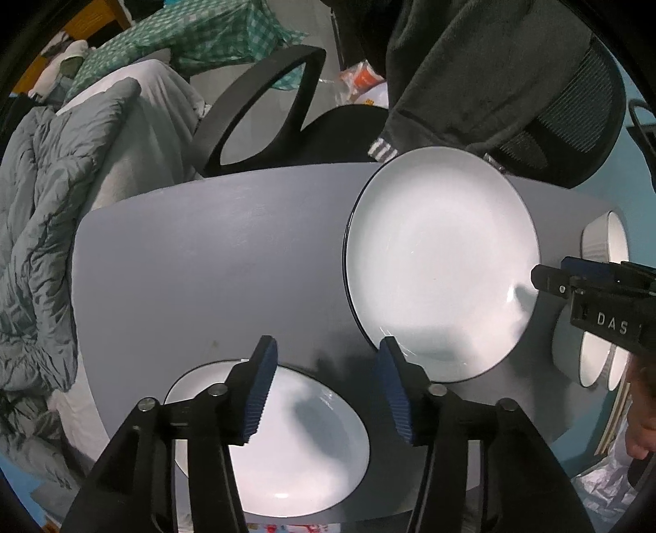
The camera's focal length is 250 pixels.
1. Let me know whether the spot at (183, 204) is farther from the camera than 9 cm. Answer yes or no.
yes
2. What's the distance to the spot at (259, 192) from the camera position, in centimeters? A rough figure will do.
19 cm
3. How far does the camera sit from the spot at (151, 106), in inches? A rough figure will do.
19 in
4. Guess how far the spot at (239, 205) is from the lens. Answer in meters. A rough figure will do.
0.19 m
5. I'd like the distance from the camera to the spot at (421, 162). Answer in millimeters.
154 mm
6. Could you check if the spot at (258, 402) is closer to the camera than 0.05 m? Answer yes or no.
no
